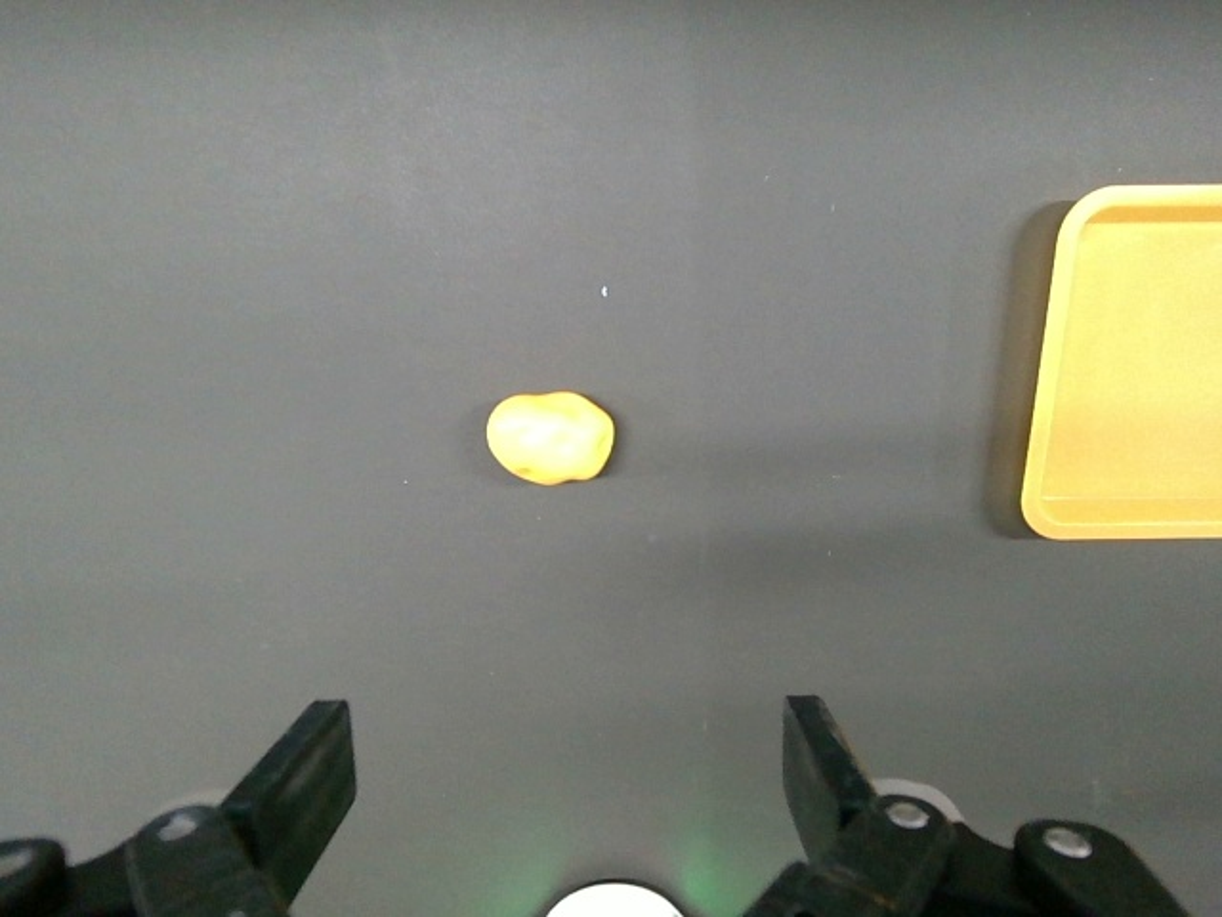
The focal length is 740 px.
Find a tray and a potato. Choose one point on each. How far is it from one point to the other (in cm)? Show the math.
Tray: pixel (1127, 363), depth ≈ 57.0 cm
Potato: pixel (550, 436), depth ≈ 52.9 cm
Gap across the image ≈ 44.8 cm
Depth gap = 57.0 - 52.9 = 4.1 cm
Distance = √(gap across the image² + depth gap²) = √(44.8² + 4.1²) = 45.0 cm
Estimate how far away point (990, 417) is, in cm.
58.4
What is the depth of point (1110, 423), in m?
0.582
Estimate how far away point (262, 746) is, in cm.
65.7
